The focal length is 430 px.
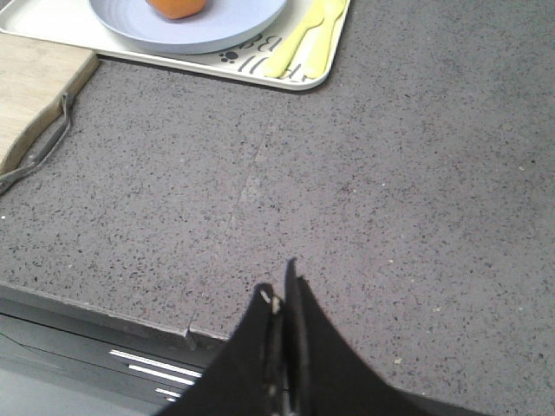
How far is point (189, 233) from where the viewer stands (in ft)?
1.097

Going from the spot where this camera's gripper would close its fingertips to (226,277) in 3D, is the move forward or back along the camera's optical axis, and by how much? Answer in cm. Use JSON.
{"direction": "forward", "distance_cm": 19.7}

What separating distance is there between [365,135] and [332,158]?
42 mm

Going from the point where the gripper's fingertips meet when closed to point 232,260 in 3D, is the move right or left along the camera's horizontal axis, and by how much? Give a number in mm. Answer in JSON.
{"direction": "left", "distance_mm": 35}

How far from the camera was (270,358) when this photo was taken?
80 mm

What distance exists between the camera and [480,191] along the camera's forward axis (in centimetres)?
35.7

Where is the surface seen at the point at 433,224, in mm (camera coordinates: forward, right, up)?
(339, 125, -21)

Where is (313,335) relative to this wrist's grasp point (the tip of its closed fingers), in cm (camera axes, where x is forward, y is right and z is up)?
(-3.2, 0.5, 0.5)

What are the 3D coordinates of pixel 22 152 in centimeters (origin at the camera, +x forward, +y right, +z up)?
(37.7, -22.0, 3.9)

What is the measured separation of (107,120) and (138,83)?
0.054m

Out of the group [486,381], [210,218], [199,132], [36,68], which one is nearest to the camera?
[486,381]

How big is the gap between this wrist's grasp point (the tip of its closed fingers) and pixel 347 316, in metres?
0.194

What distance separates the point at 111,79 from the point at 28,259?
202mm

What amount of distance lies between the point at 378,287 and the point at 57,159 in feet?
0.952

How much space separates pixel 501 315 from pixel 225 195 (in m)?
0.222

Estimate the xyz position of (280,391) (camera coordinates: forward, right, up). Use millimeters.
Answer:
(87, 1, -39)

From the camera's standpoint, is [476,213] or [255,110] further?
[255,110]

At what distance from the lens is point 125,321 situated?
0.976ft

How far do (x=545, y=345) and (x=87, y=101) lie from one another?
43.0 centimetres

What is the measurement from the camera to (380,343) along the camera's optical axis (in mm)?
287

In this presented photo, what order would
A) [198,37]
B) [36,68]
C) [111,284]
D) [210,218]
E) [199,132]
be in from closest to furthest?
[111,284] → [210,218] → [199,132] → [36,68] → [198,37]

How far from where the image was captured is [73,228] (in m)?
0.337

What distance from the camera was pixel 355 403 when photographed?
63 millimetres

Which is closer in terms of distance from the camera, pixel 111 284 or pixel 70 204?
pixel 111 284

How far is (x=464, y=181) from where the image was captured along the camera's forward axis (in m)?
0.363

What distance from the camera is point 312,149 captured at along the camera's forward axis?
0.383 metres

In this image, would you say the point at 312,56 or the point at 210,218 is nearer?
the point at 210,218
